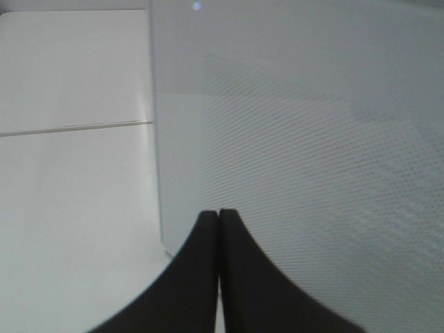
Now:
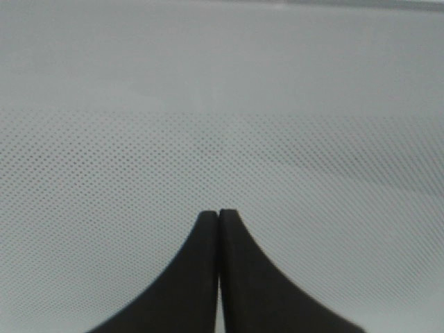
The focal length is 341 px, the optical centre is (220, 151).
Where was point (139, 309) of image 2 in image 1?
on the gripper
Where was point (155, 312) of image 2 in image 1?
on the gripper
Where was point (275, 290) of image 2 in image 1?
on the gripper
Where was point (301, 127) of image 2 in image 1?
out of view
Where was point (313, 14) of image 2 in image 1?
out of view
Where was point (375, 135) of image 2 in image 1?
out of view
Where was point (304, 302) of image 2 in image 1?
on the gripper
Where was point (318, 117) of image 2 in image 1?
out of view
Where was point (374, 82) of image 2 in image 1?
out of view
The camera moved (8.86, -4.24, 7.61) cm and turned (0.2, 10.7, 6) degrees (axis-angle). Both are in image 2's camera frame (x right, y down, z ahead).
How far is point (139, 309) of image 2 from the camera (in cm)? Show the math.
In image 1: it moves with the camera, so can't triangulate
Depth: about 6.5 cm
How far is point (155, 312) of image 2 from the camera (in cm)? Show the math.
In image 1: it moves with the camera, so can't triangulate
Depth: about 6.4 cm
